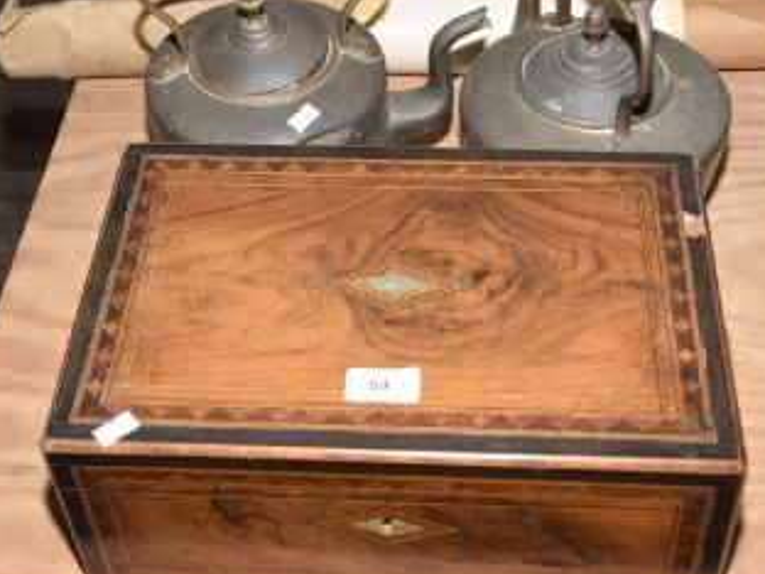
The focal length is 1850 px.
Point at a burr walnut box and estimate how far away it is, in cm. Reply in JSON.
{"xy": [398, 376], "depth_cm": 90.3}
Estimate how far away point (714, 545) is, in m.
0.902
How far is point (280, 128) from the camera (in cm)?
103.3
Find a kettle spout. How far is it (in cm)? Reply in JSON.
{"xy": [437, 89], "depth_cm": 110.9}
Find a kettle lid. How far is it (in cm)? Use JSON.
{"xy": [261, 42], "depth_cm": 104.3}
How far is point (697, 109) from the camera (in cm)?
104.5
